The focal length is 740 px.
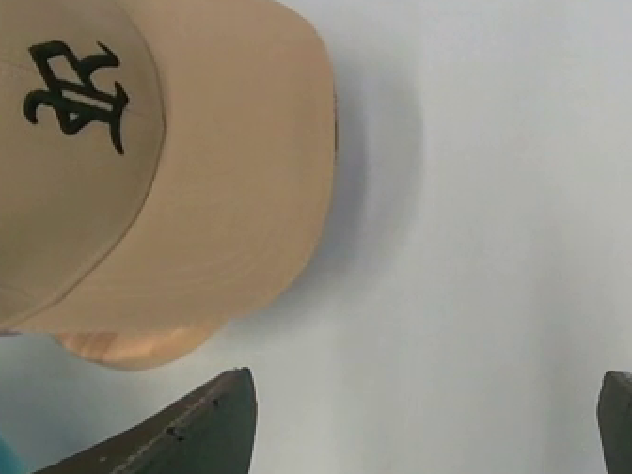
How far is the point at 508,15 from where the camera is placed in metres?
0.426

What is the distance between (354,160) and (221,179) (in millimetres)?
130

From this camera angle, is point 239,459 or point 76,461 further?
point 239,459

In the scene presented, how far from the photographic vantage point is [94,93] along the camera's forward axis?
0.293 metres

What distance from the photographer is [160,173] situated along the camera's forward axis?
30.8cm

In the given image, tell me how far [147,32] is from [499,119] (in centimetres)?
18.4

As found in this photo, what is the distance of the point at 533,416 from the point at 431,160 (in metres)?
0.155

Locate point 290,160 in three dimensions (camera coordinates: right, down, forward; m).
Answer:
(-0.010, -0.033, 0.335)

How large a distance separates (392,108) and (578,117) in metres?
0.110

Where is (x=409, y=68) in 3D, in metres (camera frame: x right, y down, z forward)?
(0.056, -0.099, 0.443)

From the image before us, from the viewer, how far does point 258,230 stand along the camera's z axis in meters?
0.330

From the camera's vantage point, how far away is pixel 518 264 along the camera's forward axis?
35.8cm

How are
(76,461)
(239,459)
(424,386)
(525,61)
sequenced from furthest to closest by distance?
(525,61) > (424,386) > (239,459) > (76,461)

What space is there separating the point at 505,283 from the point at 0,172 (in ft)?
0.727

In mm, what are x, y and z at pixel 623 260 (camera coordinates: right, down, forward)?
(146, 10, 334)

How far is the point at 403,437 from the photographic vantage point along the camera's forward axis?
1.140ft

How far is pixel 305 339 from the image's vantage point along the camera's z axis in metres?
0.396

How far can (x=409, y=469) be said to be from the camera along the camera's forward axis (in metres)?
0.339

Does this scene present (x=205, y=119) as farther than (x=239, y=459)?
Yes

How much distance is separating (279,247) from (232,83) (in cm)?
7.3

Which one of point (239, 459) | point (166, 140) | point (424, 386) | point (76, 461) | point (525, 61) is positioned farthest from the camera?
point (525, 61)

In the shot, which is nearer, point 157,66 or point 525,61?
point 157,66

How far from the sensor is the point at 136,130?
0.303 m
